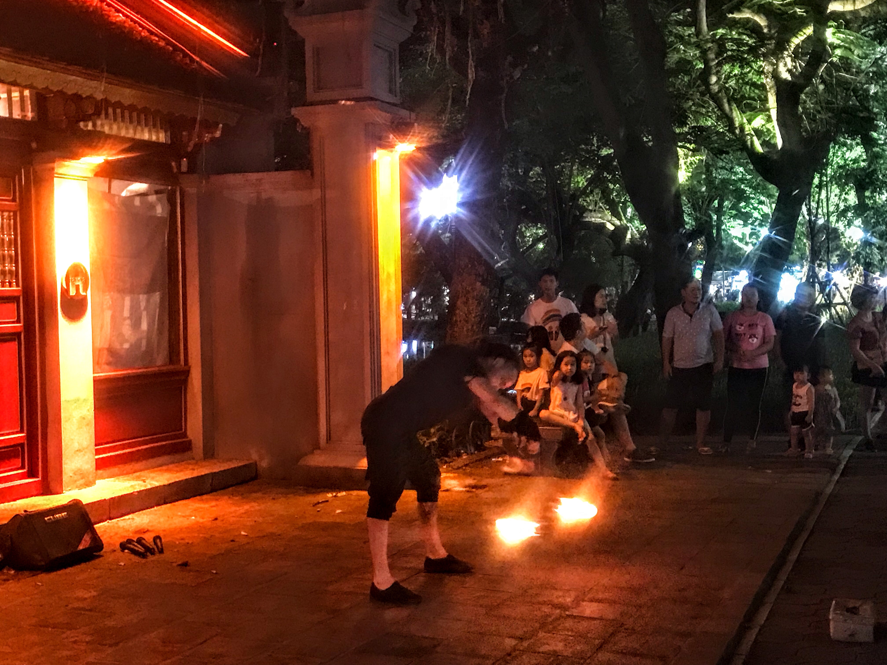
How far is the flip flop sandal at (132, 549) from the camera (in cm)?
786.7
